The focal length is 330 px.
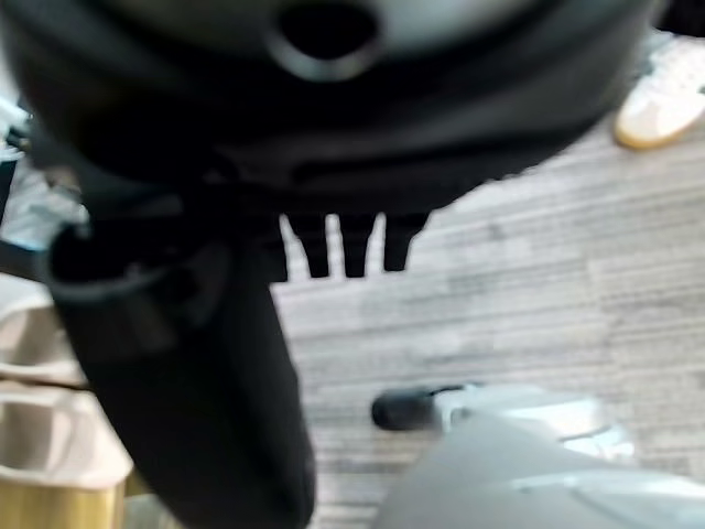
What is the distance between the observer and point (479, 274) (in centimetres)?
55.2

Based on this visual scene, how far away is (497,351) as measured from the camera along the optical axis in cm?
51.5

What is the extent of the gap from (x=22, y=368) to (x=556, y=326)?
684 mm

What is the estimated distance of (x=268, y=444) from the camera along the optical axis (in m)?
0.08

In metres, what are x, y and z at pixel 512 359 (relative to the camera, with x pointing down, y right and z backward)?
(0.129, 0.246, -0.506)

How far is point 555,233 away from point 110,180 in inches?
23.72

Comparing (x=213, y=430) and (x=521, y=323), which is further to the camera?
(x=521, y=323)

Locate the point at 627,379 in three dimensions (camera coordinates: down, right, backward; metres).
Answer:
(0.144, 0.379, -0.454)

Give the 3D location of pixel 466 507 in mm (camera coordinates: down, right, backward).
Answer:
(104, 52, -149)

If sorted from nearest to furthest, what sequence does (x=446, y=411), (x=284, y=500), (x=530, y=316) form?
(x=284, y=500)
(x=446, y=411)
(x=530, y=316)

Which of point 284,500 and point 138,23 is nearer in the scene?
point 138,23

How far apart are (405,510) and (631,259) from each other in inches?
20.70

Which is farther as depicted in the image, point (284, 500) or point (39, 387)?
point (39, 387)

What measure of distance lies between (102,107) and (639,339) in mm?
612

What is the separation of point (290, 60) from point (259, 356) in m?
0.06

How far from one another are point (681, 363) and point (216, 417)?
1.985 ft

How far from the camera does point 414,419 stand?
494mm

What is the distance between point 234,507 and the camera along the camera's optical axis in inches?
3.13

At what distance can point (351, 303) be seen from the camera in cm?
60.8

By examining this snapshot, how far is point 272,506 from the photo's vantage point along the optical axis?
8.3 centimetres

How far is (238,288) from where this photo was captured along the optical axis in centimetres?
6.7

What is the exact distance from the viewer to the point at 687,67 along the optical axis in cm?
51.1

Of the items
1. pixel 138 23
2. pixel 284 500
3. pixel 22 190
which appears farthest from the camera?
pixel 22 190
